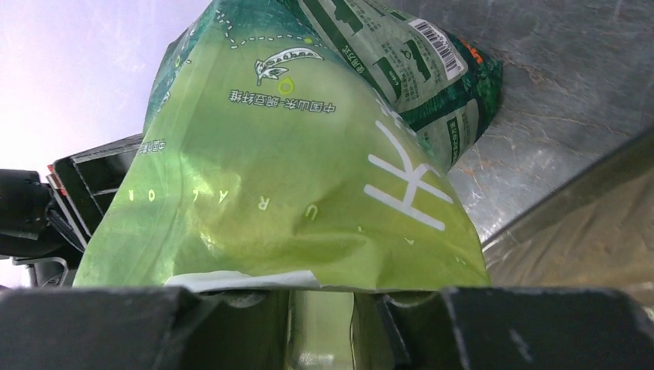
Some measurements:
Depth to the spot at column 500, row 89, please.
~0.205 m
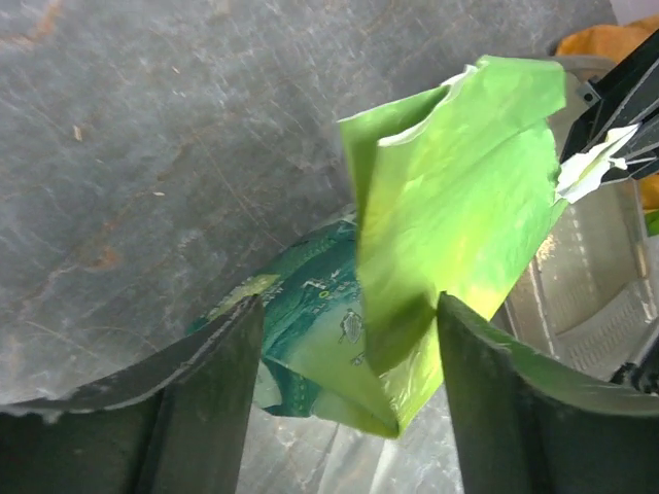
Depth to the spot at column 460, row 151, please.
~0.133 m
